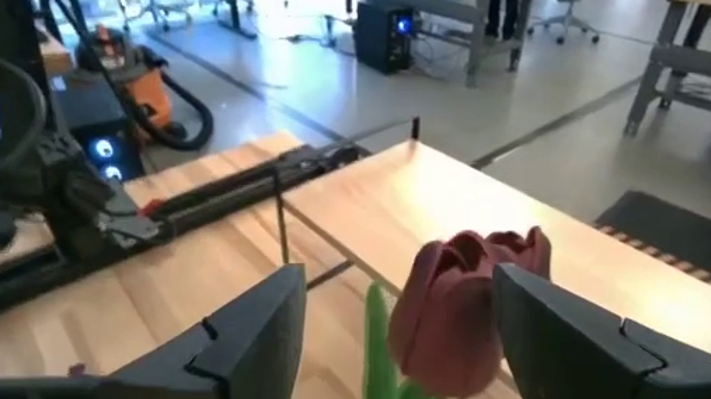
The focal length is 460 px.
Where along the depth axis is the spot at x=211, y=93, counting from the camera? It's 322.9 centimeters away.
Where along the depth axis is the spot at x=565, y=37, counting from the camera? It's 422.4 centimeters away.
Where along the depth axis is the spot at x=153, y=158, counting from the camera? It's 242.5 centimeters away.
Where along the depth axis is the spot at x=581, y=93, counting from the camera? It's 319.5 centimeters away.
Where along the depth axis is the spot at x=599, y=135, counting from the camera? It's 268.0 centimeters away.
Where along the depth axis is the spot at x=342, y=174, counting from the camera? It's 50.1 centimeters away.
